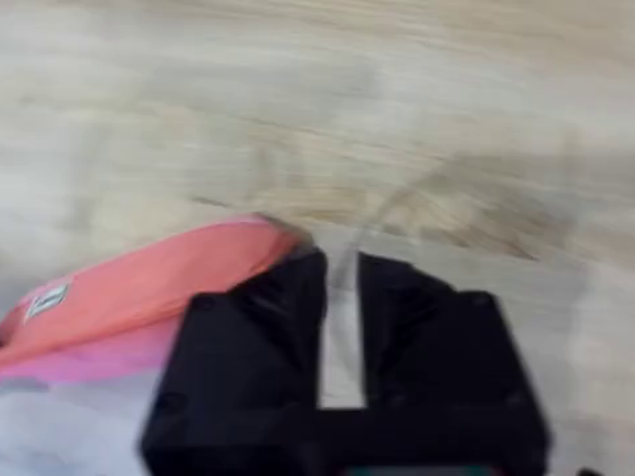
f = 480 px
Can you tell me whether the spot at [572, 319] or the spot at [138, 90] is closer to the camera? the spot at [572, 319]
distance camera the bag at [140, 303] 11.7 inches
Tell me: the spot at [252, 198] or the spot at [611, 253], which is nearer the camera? the spot at [611, 253]
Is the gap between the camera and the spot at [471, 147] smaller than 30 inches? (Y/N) Y
